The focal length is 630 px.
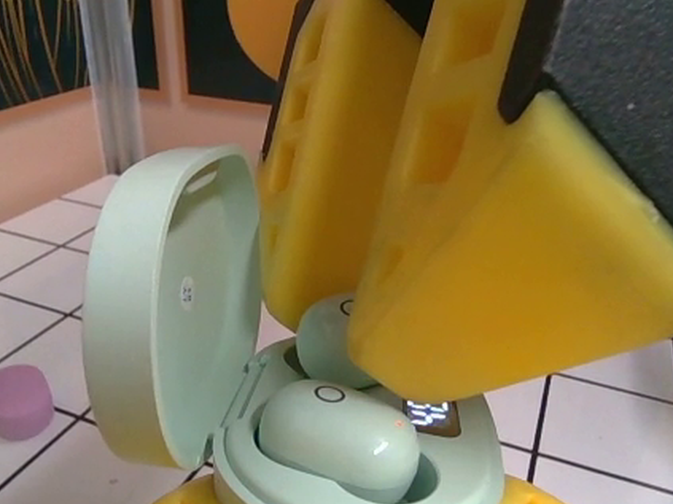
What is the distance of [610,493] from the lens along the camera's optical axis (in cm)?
39.1

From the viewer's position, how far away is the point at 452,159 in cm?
7.5

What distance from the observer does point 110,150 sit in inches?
34.38

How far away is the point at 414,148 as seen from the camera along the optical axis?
7.5cm

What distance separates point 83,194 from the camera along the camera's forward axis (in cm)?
79.0

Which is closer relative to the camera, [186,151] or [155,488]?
[186,151]

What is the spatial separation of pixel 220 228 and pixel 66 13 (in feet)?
2.58

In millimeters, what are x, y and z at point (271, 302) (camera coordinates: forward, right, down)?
(106, -11, 9)

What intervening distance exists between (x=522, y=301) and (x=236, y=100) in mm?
781

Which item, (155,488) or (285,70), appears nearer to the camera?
(285,70)

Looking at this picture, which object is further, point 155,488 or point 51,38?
point 51,38

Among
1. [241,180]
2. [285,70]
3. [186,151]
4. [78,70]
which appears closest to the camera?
[186,151]

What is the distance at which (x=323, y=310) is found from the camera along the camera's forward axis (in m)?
0.10

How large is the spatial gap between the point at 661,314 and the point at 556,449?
0.40m

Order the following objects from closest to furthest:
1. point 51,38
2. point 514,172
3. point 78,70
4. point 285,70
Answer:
point 514,172 → point 285,70 → point 51,38 → point 78,70

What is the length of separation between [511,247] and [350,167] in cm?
5.1

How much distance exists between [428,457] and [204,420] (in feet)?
0.11

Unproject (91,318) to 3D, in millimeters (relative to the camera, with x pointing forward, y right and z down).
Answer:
(65, -25, 7)

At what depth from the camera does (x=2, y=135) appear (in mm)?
711

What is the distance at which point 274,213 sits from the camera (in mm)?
112

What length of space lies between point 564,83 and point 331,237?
2.30 inches

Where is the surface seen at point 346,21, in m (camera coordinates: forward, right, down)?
(0.108, 0.002, -0.039)

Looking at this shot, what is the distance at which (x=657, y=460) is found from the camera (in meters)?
0.42
